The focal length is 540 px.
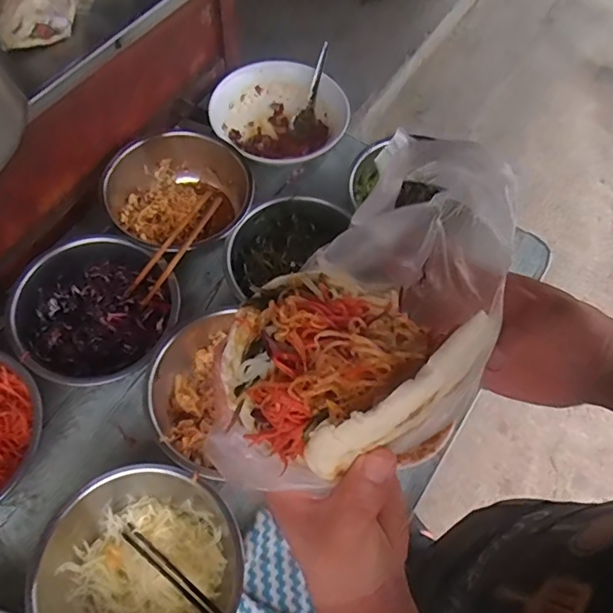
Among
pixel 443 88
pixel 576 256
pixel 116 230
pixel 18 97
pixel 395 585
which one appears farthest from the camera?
pixel 443 88

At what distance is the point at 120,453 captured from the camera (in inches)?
26.09

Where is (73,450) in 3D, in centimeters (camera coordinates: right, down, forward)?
(-29.3, 18.2, 67.4)

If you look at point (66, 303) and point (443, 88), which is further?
point (443, 88)

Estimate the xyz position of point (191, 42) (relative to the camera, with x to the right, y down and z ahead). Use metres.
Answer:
(-0.175, -0.400, 0.811)

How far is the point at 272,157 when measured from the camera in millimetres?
826

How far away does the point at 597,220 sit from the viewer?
2003 millimetres

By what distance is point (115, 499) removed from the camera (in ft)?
2.03

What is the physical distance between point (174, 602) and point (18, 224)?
19.72 inches

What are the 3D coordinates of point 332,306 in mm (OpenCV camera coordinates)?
(15, 0, 294)

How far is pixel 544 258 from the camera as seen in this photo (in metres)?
0.87

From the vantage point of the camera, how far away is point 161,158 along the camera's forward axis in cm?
82.3

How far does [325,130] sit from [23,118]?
460 millimetres

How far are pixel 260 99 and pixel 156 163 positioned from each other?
221 mm

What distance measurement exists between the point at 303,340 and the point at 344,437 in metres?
0.06

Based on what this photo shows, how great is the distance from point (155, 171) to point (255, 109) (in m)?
0.21

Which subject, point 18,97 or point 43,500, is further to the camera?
point 43,500

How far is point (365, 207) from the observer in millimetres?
298

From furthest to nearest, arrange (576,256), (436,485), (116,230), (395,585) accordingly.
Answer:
(576,256) → (436,485) → (116,230) → (395,585)

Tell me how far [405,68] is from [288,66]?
126.2cm

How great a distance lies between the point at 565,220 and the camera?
6.241 ft

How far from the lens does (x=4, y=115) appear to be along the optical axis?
56.3cm

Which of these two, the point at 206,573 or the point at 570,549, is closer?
the point at 570,549
